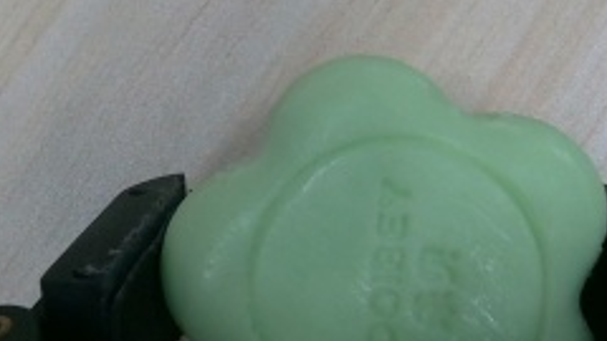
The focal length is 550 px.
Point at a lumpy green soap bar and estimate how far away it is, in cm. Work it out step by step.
Location: (378, 258)
Opposite edges: (165, 269), (588, 269)
Apparent span = 588 - 165 = 423 px
Actual span ≈ 5.0 cm
Distance from the camera = focal length · actual span / apparent span = 550 · 5.0 / 423 = 6.5 cm
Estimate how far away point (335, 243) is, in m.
0.060
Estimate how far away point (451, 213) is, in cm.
6.0
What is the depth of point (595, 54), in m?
0.109
